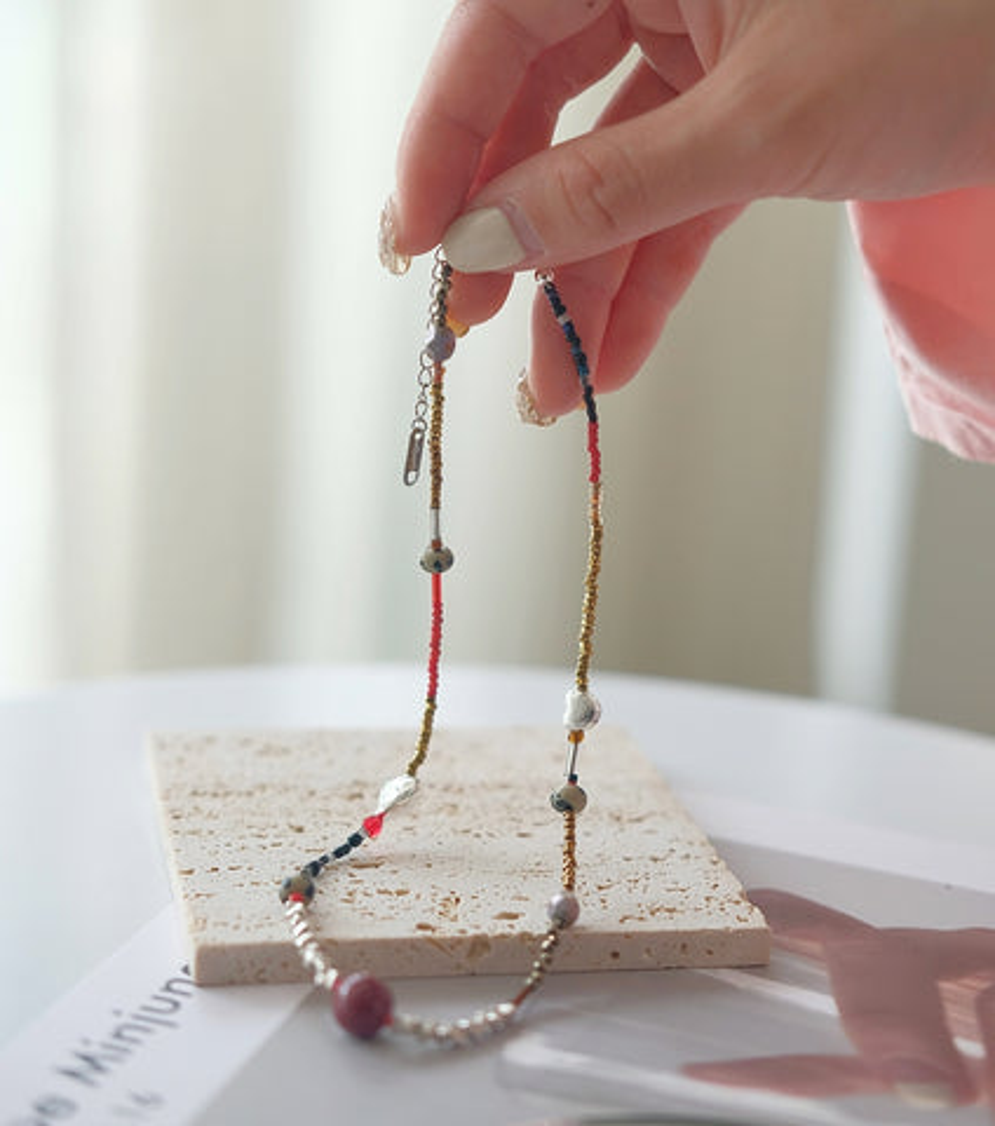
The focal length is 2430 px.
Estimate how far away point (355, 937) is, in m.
0.48
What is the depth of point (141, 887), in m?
0.54
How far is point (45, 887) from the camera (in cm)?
53.6
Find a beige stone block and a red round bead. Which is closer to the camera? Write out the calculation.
Beige stone block: pixel (437, 855), depth ~ 52.9 cm
Red round bead: pixel (362, 1005), depth ~ 45.8 cm
Compare the depths: 45.8 < 52.9
Answer: red round bead
